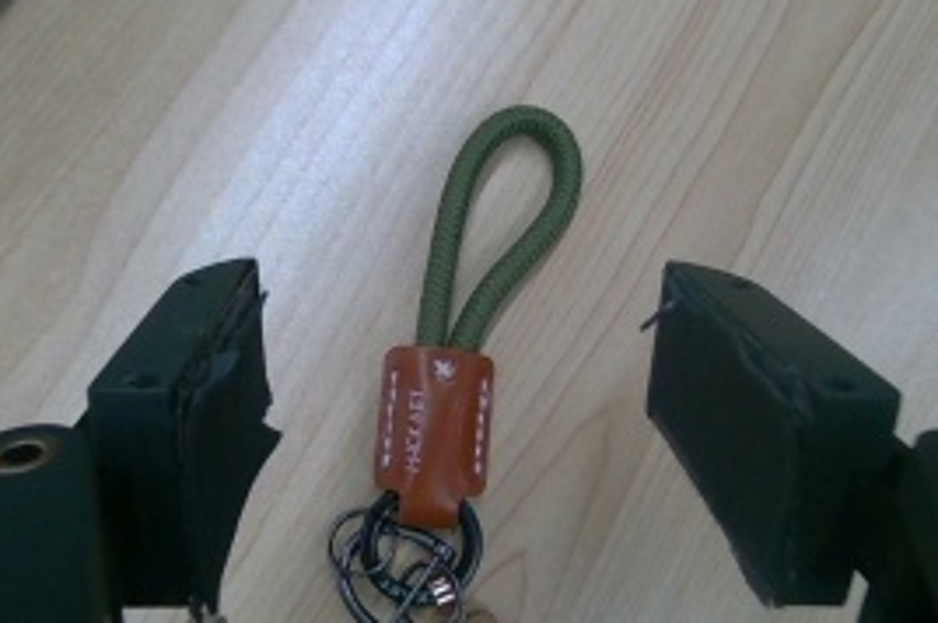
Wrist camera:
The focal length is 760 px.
Query: how long is the brown leather tag at pixel (x=432, y=463) actually, not in the image
Give it in cm. Answer in a sentence.
Result: End to end, the brown leather tag at pixel (x=432, y=463) spans about 4.0 centimeters.
Query: check: width of the brown leather tag at pixel (x=432, y=463) < 5.4 centimeters?
Result: yes
Query: How far back from the lens is the brown leather tag at pixel (x=432, y=463)? Give it in cm. Answer in a sentence.
Result: The estimated depth of the brown leather tag at pixel (x=432, y=463) from the camera is 16.9 centimeters.
